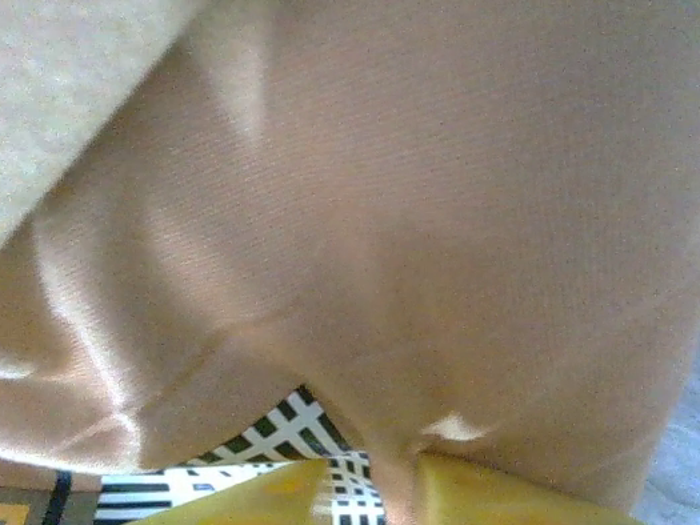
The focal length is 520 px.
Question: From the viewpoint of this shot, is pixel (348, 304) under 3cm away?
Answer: No

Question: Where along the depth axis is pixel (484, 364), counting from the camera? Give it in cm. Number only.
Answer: 7.1

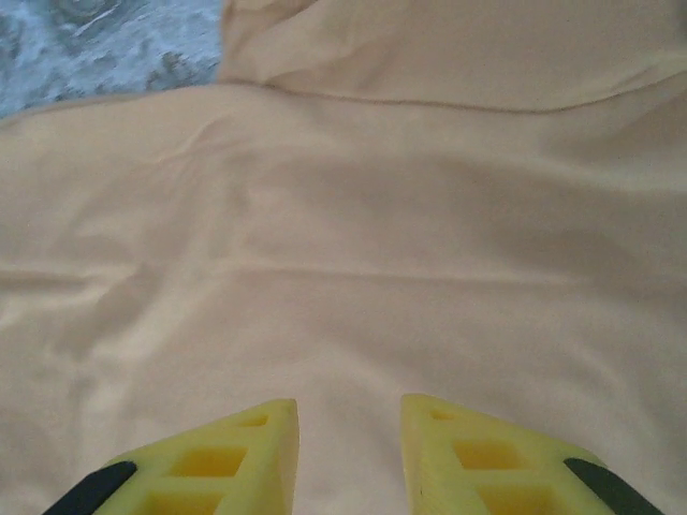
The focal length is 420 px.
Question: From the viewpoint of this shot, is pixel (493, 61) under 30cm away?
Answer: Yes

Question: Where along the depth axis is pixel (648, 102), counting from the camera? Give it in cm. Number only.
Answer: 11.6

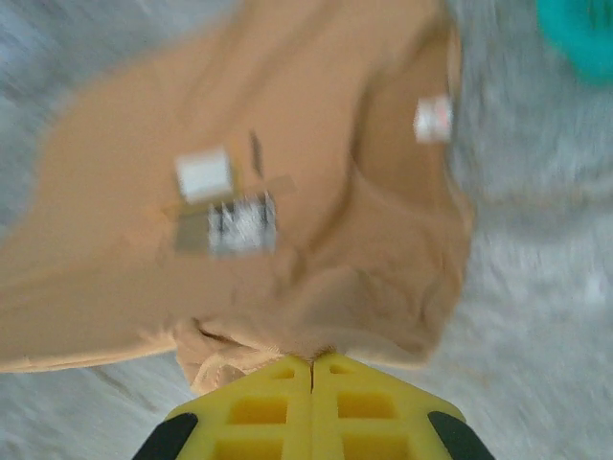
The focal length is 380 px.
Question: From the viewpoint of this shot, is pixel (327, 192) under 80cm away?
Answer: Yes

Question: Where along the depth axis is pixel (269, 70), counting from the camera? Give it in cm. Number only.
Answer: 39.6

